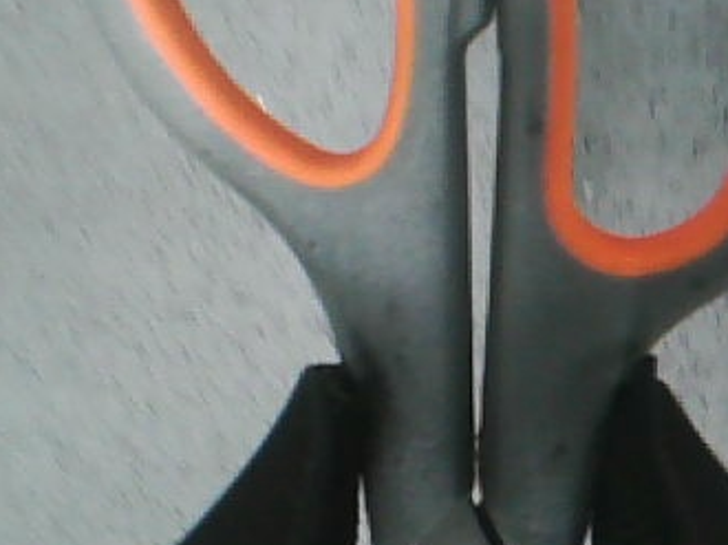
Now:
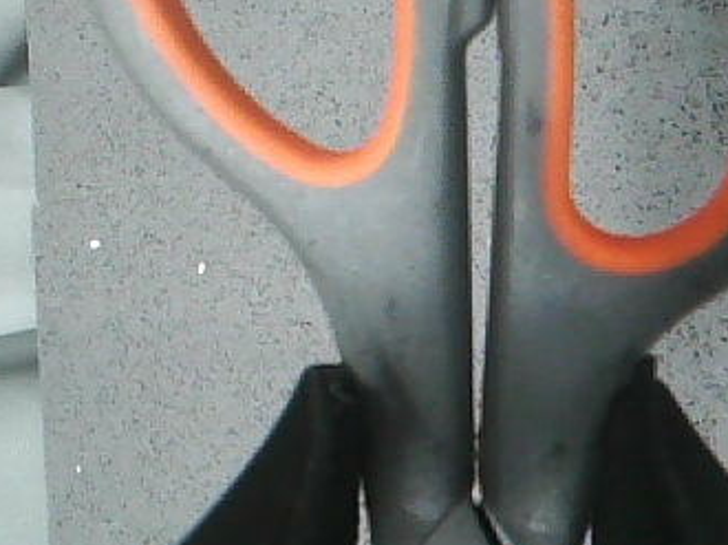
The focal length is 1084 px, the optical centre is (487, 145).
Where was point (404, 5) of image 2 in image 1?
moved
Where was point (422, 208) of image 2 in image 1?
moved
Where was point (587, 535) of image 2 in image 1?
on the gripper
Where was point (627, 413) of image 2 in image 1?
on the gripper
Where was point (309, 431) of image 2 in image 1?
on the gripper
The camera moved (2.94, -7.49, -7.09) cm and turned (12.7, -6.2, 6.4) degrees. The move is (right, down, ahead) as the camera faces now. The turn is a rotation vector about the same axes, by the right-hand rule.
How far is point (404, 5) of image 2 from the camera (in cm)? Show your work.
Match in image 1: it moved, so can't triangulate
Depth by eye ≈ 10.2 cm
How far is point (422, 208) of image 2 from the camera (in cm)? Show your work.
Match in image 1: it moved, so can't triangulate
Depth by eye ≈ 10.2 cm
